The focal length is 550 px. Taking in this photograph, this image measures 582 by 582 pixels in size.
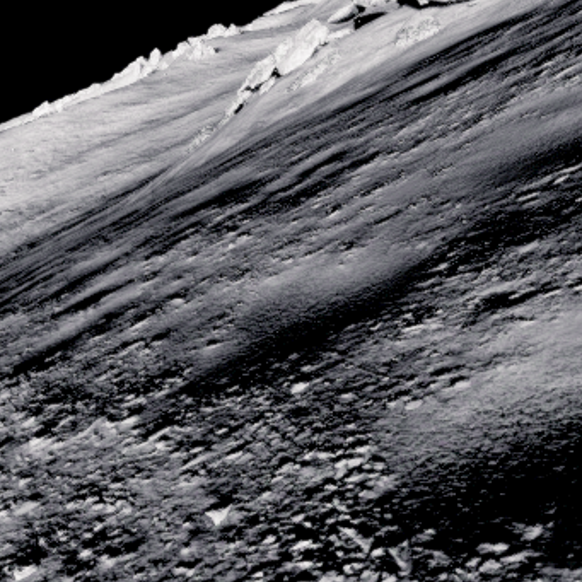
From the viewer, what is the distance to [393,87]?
6926mm

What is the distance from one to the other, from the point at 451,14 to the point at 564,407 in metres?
10.2

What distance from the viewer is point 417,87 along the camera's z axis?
597 centimetres

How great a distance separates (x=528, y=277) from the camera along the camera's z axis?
1725mm

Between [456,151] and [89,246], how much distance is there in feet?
19.0

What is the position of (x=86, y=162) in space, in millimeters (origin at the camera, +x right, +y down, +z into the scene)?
(-20470, -12669, 53045)

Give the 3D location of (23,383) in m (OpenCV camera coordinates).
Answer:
(-1.64, 0.56, 3.11)

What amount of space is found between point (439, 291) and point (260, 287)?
3.50 feet

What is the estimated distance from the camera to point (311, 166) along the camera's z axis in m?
4.98

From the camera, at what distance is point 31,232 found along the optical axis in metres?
34.3

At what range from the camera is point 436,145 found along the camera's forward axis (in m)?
3.69

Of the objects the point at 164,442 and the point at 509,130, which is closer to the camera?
the point at 164,442

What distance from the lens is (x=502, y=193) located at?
2437mm

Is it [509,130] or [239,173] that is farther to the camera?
[239,173]

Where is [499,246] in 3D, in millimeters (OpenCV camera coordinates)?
(692, -143, 1996)

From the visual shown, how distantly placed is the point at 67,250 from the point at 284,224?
6.72m

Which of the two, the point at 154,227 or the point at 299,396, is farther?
the point at 154,227

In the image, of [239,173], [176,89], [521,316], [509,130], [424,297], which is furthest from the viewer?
[176,89]

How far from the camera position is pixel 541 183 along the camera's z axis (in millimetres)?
2348

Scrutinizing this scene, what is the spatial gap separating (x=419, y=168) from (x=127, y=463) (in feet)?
8.15

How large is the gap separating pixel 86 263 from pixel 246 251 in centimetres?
345

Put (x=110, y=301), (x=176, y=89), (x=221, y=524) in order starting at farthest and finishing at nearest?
(x=176, y=89) → (x=110, y=301) → (x=221, y=524)

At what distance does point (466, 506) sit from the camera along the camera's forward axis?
1.05 metres
